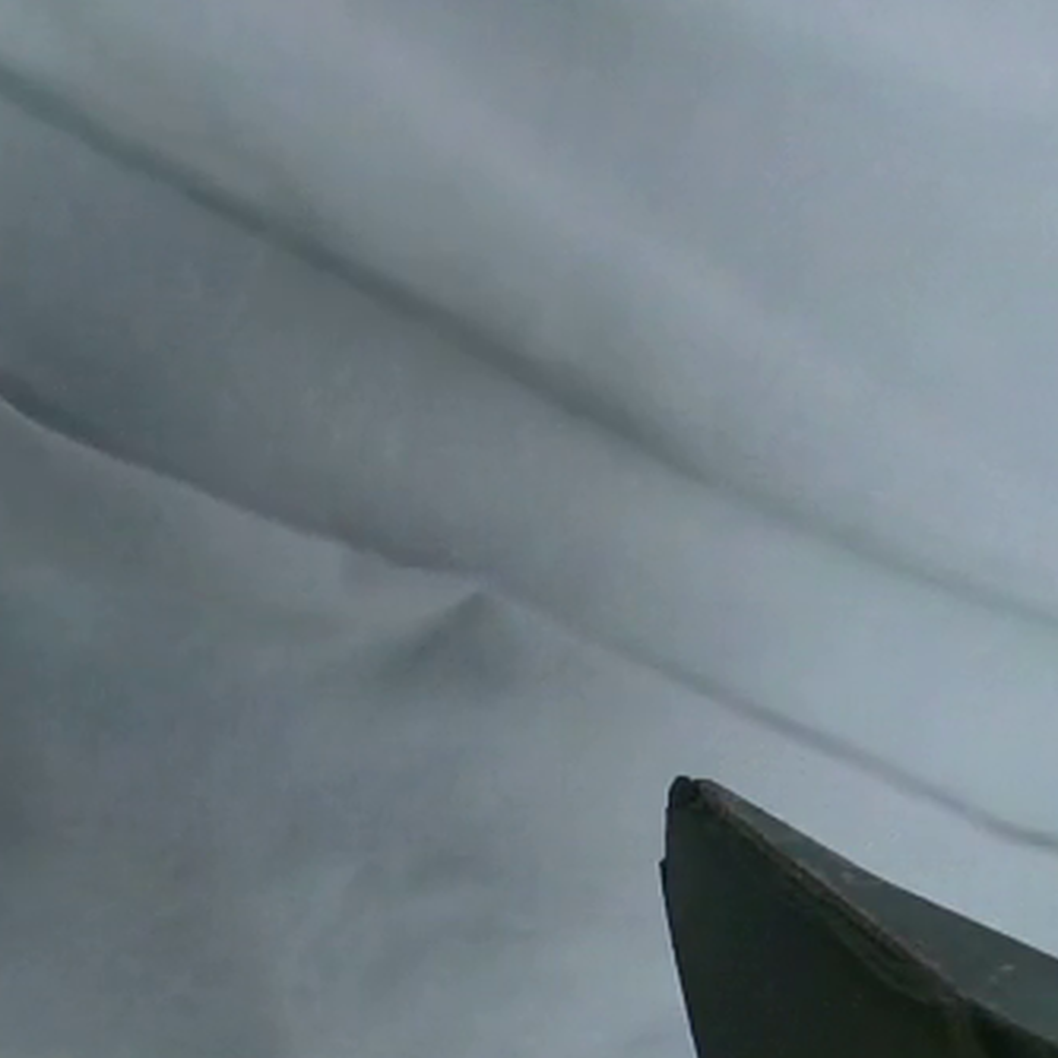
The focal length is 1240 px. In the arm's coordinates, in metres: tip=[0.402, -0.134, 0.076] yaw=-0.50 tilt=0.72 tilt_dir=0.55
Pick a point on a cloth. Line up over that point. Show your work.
Cloth: at (346, 388)
Where the gripper would land: (178, 673)
Error right in the picture ≈ 0.028 m
Error up in the picture ≈ 0.045 m
Picture right, in the arm's axes = (cos(yaw), sin(yaw)) = (cos(-0.50), sin(-0.50)) = (0.878, -0.479)
Picture up, in the arm's axes = (-sin(yaw), cos(yaw)) = (0.479, 0.878)
Move = error right × picture right + error up × picture up = 0.028 × (0.878, -0.479) + 0.045 × (0.479, 0.878) = (0.046, 0.026) m
New position = tip + move = (0.402, -0.134) + (0.046, 0.026) = (0.448, -0.108) m
Distance to move = √(0.046² + 0.026²) = 0.053 m
Lined up before the move (within 0.02 m)? 0.053 ≥ 0.02, so no
